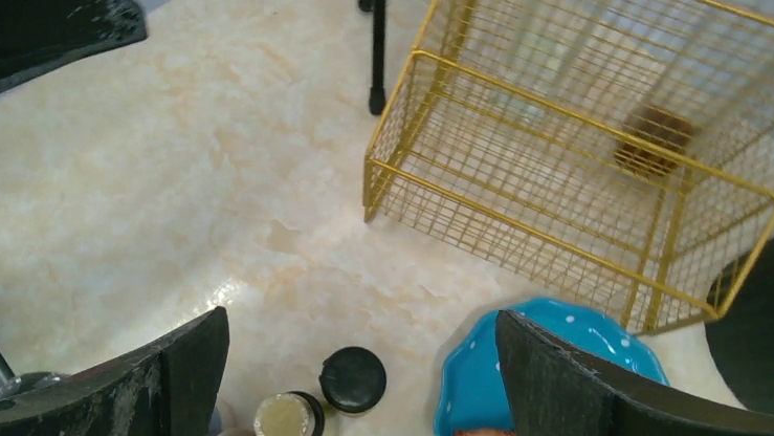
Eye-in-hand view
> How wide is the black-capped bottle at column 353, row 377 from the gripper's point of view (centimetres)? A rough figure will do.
Around 4 centimetres, I'd say.
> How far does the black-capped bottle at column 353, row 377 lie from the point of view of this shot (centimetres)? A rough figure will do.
About 28 centimetres.
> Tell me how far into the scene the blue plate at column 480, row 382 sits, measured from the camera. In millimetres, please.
373 millimetres from the camera.
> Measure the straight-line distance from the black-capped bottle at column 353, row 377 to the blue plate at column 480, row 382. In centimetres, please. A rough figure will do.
Somewhere around 14 centimetres.
